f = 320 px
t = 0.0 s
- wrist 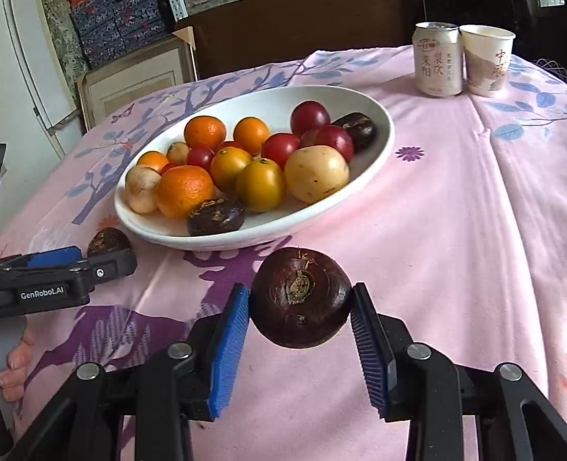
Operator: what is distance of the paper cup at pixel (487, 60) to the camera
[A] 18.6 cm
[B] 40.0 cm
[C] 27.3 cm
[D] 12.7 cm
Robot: [C] 27.3 cm
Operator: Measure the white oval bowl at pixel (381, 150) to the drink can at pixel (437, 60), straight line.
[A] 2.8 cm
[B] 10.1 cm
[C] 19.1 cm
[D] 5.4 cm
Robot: [C] 19.1 cm
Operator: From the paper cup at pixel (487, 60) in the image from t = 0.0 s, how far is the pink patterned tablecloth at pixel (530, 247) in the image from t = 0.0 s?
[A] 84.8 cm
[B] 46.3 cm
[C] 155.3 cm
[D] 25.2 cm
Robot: [D] 25.2 cm
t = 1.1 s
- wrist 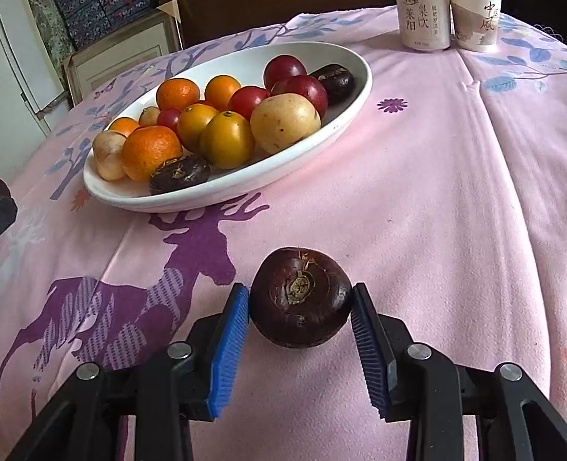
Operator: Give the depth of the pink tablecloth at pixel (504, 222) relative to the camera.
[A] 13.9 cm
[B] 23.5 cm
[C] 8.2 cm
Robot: [A] 13.9 cm
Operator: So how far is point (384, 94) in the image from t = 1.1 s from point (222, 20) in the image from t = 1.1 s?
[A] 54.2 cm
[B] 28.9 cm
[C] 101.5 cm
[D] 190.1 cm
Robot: [C] 101.5 cm
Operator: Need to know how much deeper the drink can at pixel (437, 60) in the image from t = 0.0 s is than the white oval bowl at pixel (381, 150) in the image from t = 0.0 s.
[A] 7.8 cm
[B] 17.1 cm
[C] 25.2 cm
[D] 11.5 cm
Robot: [A] 7.8 cm
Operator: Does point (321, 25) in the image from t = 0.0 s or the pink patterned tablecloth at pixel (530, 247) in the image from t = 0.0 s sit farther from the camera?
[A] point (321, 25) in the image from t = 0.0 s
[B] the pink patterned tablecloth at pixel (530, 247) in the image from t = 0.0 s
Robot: [A] point (321, 25) in the image from t = 0.0 s
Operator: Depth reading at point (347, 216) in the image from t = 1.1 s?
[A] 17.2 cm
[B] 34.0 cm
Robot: [A] 17.2 cm
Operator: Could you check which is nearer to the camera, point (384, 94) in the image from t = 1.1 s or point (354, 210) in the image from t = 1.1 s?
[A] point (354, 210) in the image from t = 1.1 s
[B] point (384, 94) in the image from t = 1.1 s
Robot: [A] point (354, 210) in the image from t = 1.1 s
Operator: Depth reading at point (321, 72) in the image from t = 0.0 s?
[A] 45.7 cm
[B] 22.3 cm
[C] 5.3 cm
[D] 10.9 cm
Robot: [A] 45.7 cm
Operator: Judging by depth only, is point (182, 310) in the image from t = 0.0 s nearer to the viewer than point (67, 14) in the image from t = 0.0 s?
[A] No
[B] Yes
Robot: [B] Yes
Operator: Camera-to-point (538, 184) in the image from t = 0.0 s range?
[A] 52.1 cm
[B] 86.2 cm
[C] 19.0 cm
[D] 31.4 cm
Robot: [C] 19.0 cm
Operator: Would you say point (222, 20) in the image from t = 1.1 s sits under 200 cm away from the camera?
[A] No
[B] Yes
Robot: [B] Yes
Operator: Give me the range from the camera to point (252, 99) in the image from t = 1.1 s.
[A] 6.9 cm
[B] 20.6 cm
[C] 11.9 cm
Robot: [B] 20.6 cm
